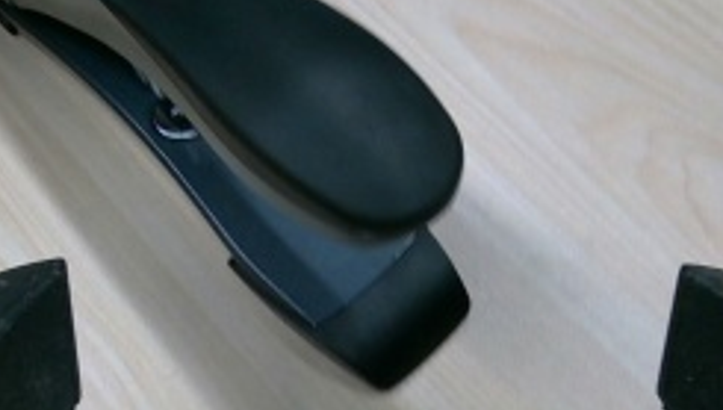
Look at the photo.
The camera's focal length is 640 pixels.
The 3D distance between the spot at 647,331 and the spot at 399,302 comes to 7.5 centimetres.
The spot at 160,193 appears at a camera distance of 21.2 centimetres.
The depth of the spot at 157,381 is 18.6 centimetres.
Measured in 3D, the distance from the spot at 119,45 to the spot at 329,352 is 9.7 centimetres.
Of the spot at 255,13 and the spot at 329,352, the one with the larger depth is the spot at 329,352.
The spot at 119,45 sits 14.4 centimetres from the camera.
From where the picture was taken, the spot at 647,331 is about 19.3 centimetres away.
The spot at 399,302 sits 18.1 centimetres from the camera.
